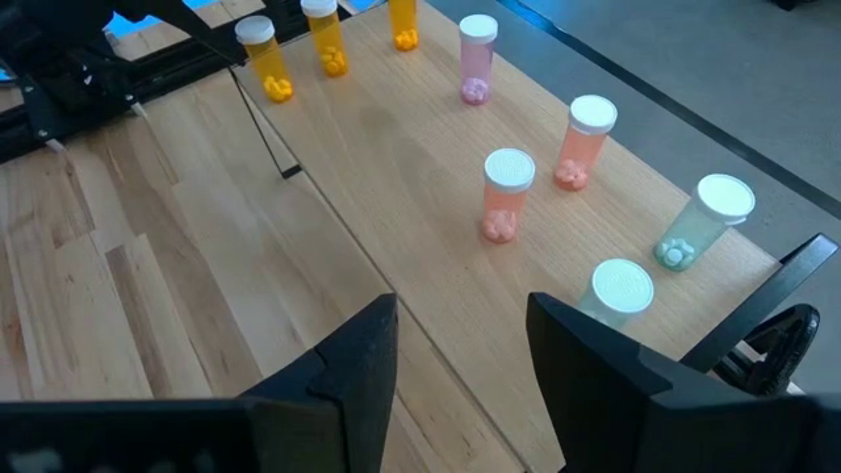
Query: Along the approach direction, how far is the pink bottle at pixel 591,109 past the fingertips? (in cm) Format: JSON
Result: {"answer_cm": 15.7}
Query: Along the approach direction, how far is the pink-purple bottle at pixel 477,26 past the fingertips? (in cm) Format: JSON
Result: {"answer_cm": 22.6}
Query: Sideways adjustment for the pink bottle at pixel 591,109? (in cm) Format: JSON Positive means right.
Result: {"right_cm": 8.2}
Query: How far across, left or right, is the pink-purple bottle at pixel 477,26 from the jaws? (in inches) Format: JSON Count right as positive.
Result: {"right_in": 0.9}
